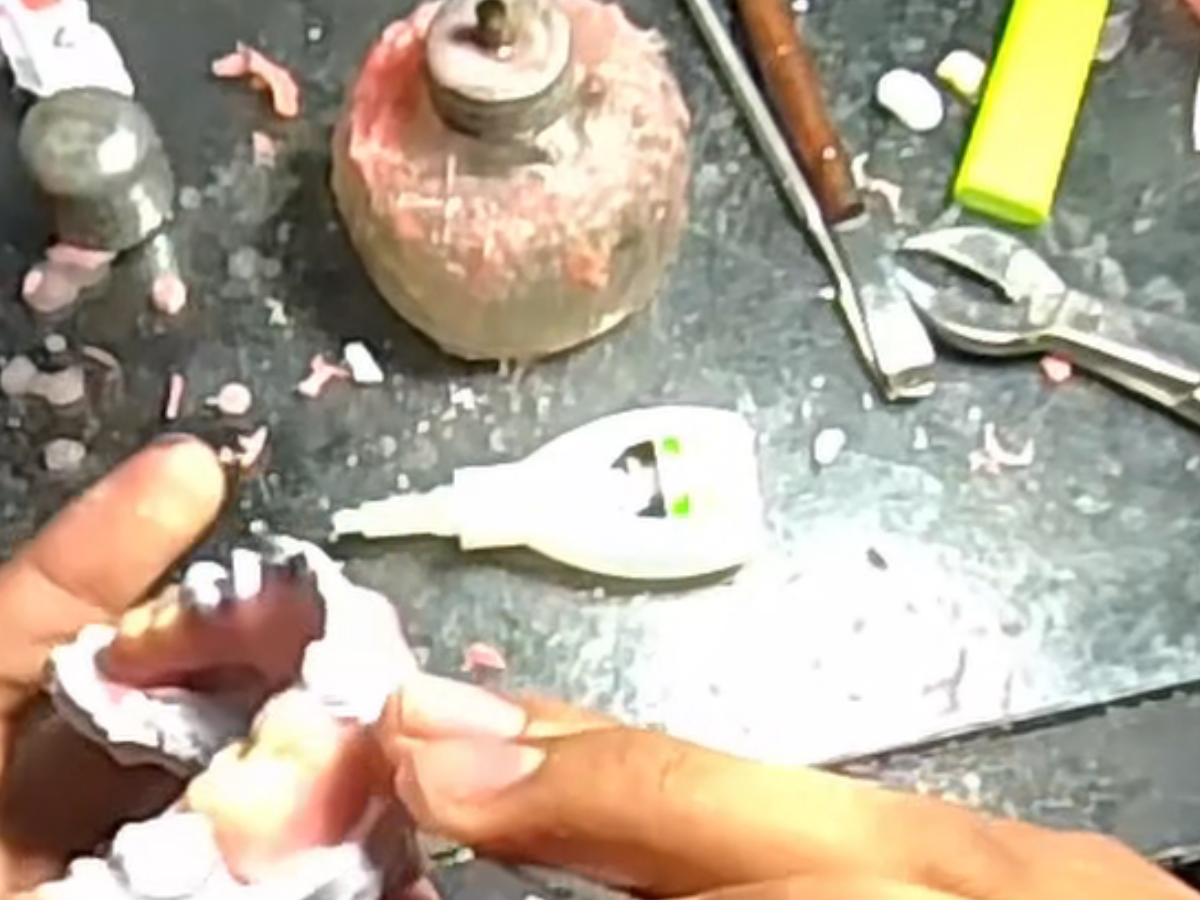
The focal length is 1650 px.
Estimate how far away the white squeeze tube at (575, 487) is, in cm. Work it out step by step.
Endpoints: (334, 514), (764, 514)
Actual size: about 9.1 cm
Apparent size = 764 - 334 = 430 px
Distance = focal length * actual size / apparent size = 1650 * 9.1 / 430 = 34.9 cm
